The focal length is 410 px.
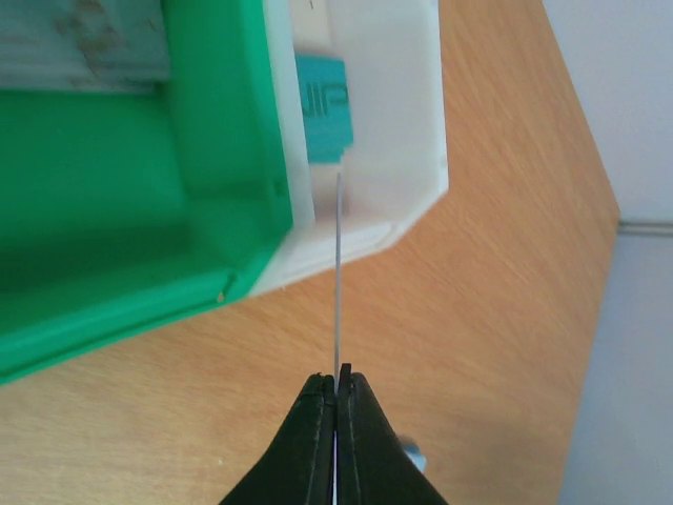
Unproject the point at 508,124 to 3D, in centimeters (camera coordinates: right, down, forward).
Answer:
(20.3, -14.4, 47.3)

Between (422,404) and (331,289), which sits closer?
(331,289)

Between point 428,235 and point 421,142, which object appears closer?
point 421,142

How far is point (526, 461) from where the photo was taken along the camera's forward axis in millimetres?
596

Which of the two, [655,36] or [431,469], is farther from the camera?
[655,36]

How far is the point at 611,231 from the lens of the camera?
2.694 ft

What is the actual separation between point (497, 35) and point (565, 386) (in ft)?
1.877

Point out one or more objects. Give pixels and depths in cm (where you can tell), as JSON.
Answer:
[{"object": "clear box", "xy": [405, 126]}, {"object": "green tray", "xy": [105, 210], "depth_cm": 19.1}, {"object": "teal block", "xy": [321, 105], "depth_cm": 25.9}]

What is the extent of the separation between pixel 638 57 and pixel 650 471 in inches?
25.85

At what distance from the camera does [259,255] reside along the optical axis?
181mm

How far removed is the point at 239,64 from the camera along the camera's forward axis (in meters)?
0.158

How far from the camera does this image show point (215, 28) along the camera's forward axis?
16.3cm

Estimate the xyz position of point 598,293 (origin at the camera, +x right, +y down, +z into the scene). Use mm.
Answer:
(517, 85, 794)

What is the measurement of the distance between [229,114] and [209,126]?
1.8cm

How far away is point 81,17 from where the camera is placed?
0.164m

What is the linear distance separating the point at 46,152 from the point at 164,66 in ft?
0.207

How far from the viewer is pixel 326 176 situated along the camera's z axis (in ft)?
0.923

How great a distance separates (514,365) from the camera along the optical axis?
53.9 cm
